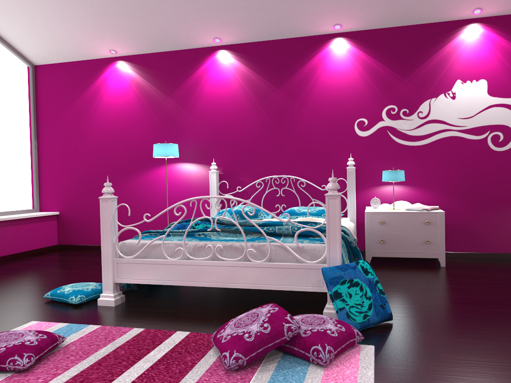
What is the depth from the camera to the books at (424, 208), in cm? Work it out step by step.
Edges: (405, 208), (439, 208)
Actual size across the view ≈ 34.1 cm
Size in the image = 439 − 405 = 34 px
Focal length ≈ 440 px
Distance from the camera = focal length × actual size ÷ size in the image = 440 × 34.1 ÷ 34 = 441.3 cm
